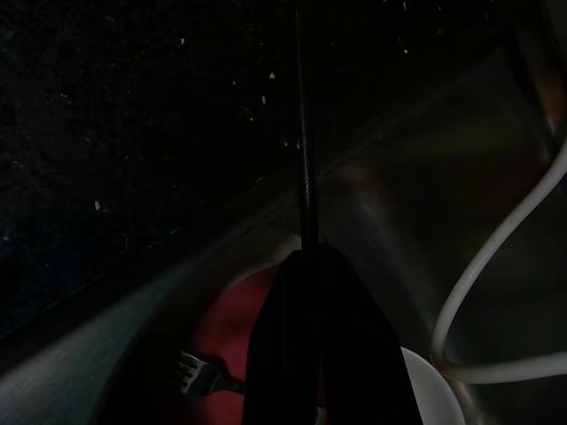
Depth check: which is nearer the camera, the surface at (213, 47) or the surface at (33, 210)?
Options: the surface at (213, 47) | the surface at (33, 210)
the surface at (33, 210)
At what distance from the camera does the surface at (182, 86) appear?
Options: 66 mm | 125 mm
125 mm
How far is the surface at (33, 210) to the surface at (151, 317)?
Options: 14 mm | 44 mm | 20 mm | 30 mm
44 mm
